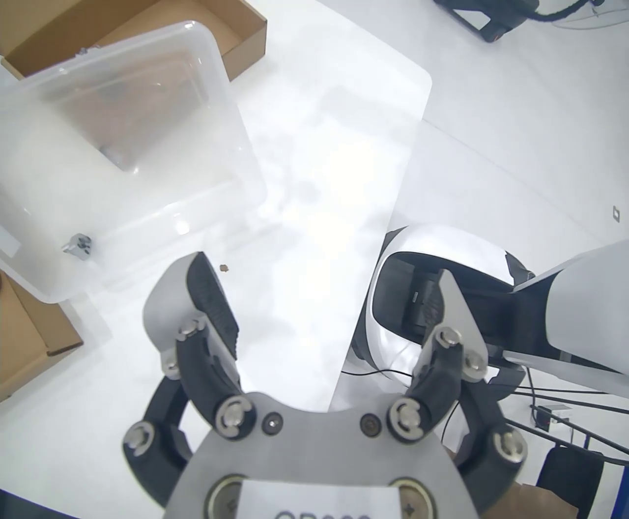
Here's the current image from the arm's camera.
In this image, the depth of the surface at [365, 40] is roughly 48.3 centimeters.
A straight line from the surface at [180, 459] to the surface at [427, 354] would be 8.7 centimeters long.
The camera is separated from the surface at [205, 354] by 7.9 centimeters.
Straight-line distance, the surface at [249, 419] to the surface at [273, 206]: 37.2 centimeters.
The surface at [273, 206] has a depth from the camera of 40.4 centimeters.
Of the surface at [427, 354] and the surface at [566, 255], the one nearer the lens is the surface at [427, 354].
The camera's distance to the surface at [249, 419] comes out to 6.0 centimeters.
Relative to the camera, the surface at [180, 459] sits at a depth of 6.6 centimeters.
